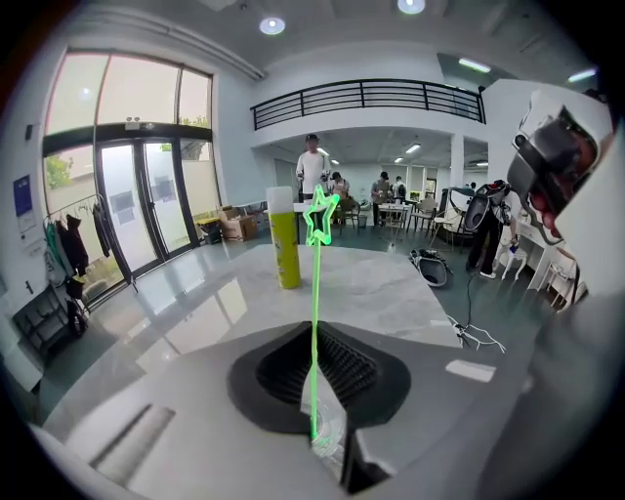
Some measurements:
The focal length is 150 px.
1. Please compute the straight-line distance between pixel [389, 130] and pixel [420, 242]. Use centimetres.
roughly 278.9cm
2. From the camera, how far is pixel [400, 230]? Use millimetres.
roughly 2968mm
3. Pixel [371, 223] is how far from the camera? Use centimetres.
roughly 384.8cm
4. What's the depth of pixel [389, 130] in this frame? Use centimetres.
roughly 272.9cm
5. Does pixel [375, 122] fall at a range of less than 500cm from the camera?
yes
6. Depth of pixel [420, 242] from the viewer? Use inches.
roughly 90.0in
